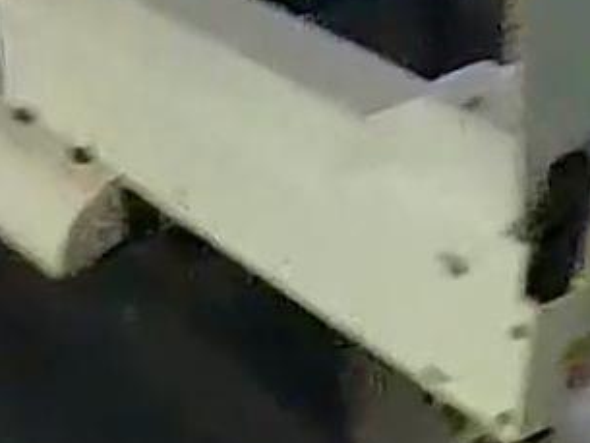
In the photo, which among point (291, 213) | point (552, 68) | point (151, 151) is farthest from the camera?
point (151, 151)

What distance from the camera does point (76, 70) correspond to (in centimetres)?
85.4

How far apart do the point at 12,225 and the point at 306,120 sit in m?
0.277

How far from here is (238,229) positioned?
2.511 ft

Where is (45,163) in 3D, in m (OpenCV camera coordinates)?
(-0.179, -0.041, 0.886)

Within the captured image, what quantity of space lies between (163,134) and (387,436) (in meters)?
0.233

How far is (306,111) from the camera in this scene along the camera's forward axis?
2.335 feet

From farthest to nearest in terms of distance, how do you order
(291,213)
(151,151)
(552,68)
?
1. (151,151)
2. (291,213)
3. (552,68)

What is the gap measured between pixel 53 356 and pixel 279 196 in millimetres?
179

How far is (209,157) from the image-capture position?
2.520ft

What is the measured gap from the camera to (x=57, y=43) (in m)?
0.858

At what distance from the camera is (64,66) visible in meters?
0.859

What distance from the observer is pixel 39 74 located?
0.884 meters

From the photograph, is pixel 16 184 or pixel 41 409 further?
pixel 16 184

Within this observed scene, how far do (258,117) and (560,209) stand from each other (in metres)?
0.191

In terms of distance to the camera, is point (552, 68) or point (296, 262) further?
point (296, 262)

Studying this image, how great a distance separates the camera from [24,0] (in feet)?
2.856

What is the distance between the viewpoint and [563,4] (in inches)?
23.56

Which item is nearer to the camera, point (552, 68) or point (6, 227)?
point (552, 68)

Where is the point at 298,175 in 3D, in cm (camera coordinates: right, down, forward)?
(0.2, -2.7, 72.6)

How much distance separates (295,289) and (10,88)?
12.03 inches

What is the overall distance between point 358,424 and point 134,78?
259 mm

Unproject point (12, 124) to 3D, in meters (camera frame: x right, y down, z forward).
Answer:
(-0.209, -0.072, 0.915)
